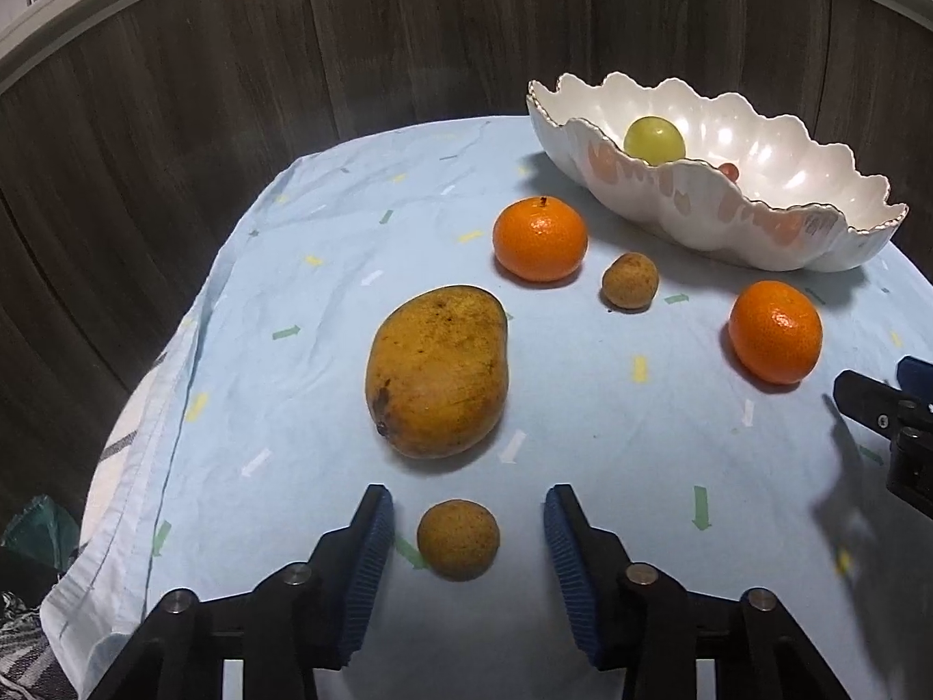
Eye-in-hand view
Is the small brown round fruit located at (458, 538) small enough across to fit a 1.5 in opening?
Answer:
yes
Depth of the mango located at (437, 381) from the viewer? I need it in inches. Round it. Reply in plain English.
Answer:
I'd estimate 5 in.
